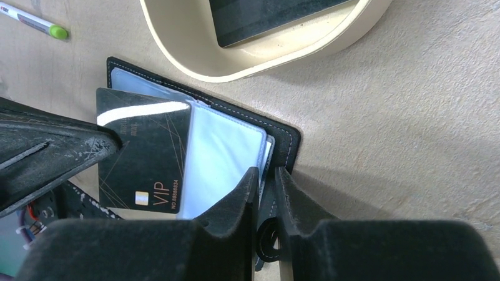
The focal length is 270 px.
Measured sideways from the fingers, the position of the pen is 21.9 centimetres left.
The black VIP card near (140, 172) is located 8.9 centimetres from the end effector's fingertips.
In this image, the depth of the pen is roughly 23.5 centimetres.
